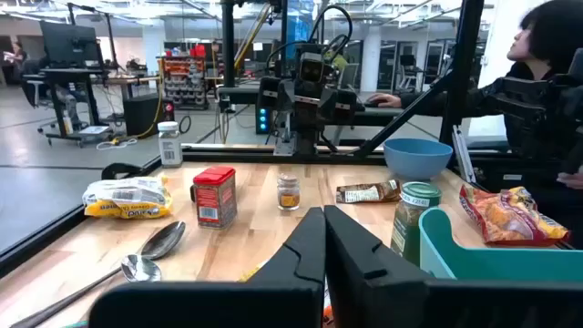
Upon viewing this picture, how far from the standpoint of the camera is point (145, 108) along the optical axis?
14.836 ft

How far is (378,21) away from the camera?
385.3cm

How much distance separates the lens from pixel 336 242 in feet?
0.26

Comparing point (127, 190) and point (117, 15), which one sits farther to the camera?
point (117, 15)

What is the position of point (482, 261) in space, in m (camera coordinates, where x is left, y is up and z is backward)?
(-0.187, -0.094, -0.291)

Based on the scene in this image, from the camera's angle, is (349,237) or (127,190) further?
(127,190)

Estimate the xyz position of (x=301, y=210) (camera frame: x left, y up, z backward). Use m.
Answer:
(-0.012, -0.077, -0.519)

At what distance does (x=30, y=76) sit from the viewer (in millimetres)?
3742

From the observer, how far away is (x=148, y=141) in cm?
433.3

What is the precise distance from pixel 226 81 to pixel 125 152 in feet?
10.37

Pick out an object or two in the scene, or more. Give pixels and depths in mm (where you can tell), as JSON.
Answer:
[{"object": "seated person", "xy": [550, 38]}, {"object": "small amber jar", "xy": [287, 192], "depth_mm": 514}, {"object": "red tin", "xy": [214, 197], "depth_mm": 443}, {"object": "brown sachet", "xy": [370, 192], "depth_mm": 562}, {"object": "blue bowl", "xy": [418, 157], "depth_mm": 618}]

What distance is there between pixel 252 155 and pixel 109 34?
4.55m

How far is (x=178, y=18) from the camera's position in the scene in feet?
14.32

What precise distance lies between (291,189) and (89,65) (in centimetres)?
452.2

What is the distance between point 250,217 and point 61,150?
4.50 meters

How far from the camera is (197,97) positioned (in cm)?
477.3

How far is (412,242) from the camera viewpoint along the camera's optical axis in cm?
34.5

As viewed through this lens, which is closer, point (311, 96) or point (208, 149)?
point (311, 96)
